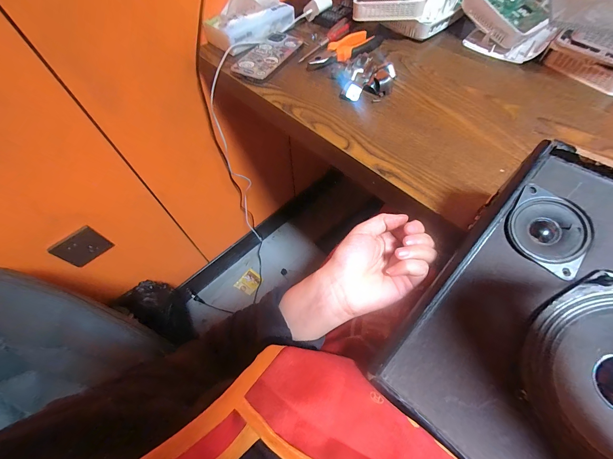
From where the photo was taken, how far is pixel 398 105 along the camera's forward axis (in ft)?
1.317

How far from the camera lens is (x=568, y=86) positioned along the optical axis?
406 millimetres

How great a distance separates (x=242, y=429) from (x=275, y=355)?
56mm

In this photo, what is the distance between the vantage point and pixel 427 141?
364 millimetres

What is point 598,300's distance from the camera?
0.597 feet

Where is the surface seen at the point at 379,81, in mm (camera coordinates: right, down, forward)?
(108, -217, 395)

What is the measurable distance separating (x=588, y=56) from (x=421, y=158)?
310 millimetres

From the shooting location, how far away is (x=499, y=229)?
21.2 centimetres

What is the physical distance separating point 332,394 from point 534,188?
21.6cm

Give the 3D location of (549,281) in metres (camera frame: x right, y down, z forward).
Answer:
(0.174, 0.037, 0.193)

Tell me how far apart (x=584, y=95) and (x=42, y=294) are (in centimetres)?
104.7

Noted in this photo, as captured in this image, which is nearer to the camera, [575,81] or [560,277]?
[560,277]

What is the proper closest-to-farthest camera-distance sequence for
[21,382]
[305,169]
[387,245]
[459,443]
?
[459,443] < [387,245] < [21,382] < [305,169]

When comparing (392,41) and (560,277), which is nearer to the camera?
(560,277)

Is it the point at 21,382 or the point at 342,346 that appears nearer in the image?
the point at 342,346

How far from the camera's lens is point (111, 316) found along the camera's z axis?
70.5 centimetres

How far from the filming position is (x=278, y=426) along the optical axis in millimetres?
150

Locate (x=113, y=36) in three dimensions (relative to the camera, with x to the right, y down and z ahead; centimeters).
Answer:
(-28.5, -28.4, 39.7)

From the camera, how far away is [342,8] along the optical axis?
52.3 centimetres

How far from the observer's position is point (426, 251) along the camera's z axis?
0.233 m

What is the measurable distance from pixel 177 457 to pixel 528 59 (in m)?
0.651

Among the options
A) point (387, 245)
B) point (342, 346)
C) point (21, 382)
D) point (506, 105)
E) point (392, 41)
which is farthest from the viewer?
point (21, 382)

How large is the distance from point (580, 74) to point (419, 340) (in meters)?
0.503
